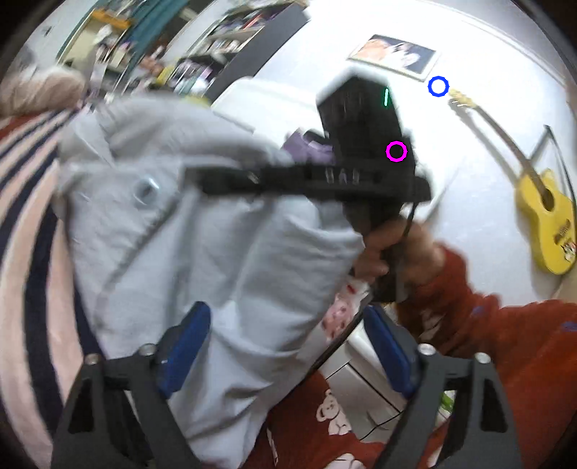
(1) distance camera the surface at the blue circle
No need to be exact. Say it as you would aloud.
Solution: Twenty-eight inches.
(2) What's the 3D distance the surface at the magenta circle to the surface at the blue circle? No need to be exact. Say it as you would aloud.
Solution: Forty-six inches.
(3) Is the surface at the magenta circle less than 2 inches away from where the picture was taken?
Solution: Nope.
